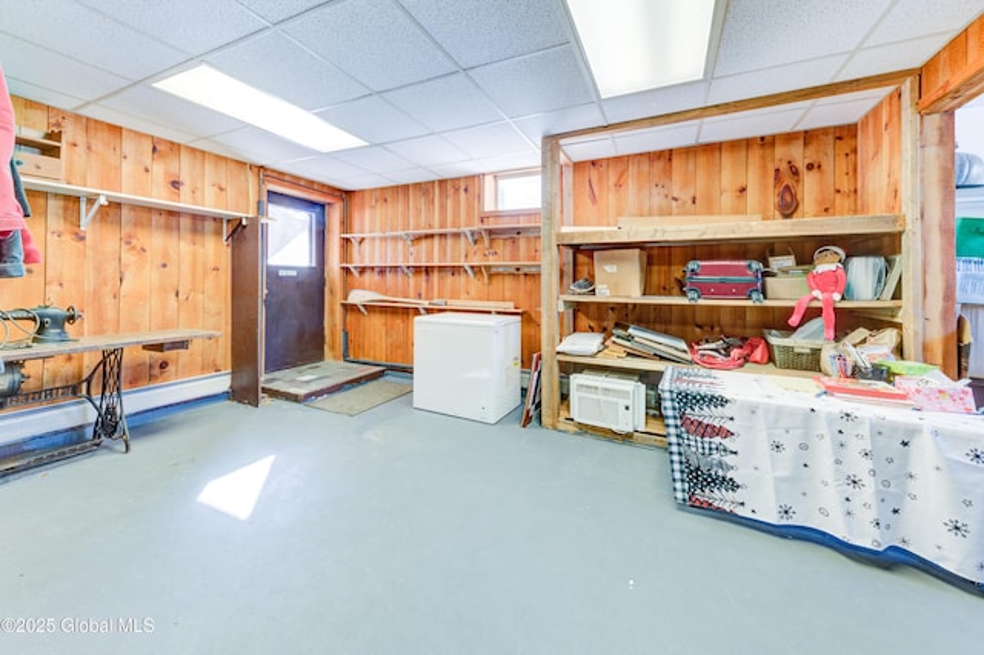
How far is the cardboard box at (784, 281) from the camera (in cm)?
260.0
